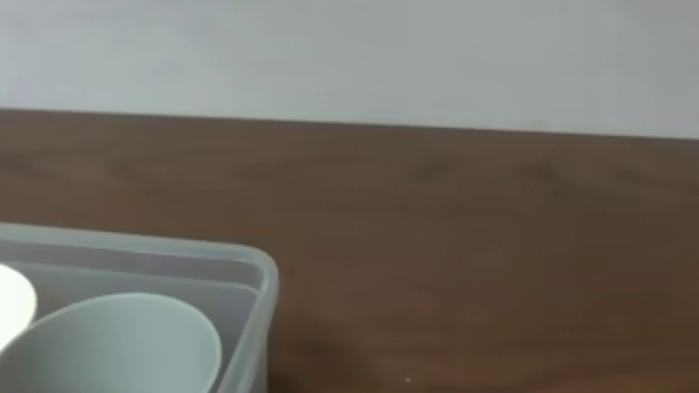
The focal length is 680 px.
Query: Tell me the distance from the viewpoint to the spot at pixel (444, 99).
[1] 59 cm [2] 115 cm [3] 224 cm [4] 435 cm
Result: [1]
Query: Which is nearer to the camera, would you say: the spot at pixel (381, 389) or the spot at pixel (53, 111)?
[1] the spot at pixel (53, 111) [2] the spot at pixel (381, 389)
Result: [2]
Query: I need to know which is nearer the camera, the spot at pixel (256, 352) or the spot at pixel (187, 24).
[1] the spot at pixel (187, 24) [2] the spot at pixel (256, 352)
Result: [2]
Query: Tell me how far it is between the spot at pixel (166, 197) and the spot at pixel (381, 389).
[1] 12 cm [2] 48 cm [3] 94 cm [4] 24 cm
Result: [4]
